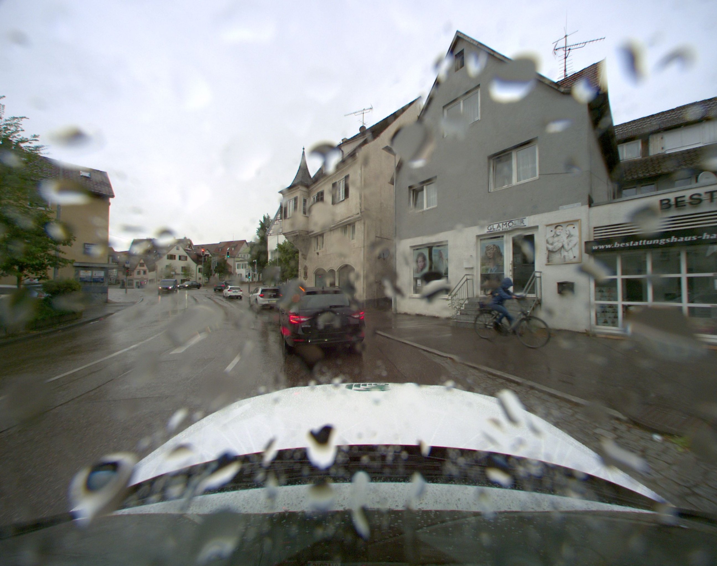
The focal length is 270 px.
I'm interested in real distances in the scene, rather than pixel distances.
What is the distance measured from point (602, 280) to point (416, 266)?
6.76 metres

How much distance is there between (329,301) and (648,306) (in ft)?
25.3

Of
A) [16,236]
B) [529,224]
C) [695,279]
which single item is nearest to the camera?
[695,279]

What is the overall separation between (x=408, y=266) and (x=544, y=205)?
589 cm

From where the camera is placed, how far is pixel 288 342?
509 cm

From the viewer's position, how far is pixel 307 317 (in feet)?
17.1

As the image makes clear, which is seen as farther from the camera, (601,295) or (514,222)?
(514,222)

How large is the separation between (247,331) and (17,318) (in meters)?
7.25

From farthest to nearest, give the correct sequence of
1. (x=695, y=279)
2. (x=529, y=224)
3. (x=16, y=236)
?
(x=16, y=236)
(x=529, y=224)
(x=695, y=279)

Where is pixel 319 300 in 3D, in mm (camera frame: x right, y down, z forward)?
(-870, 369, 5245)

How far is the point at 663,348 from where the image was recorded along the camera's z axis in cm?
608

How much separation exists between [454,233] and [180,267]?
254 feet

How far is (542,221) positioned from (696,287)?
12.2 ft

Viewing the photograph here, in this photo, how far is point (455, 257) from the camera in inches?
434

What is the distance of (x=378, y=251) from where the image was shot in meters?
16.3

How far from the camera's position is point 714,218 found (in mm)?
6285

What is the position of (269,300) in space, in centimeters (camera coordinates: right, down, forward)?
(-613, 124, 1746)

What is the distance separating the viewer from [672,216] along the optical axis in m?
6.62

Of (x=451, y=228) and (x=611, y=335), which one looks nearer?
(x=611, y=335)

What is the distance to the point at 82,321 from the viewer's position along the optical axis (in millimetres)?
11878

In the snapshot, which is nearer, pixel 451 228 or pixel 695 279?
pixel 695 279

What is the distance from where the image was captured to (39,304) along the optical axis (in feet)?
32.2

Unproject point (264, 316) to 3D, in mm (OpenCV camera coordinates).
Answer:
(-6422, 2211, 17356)
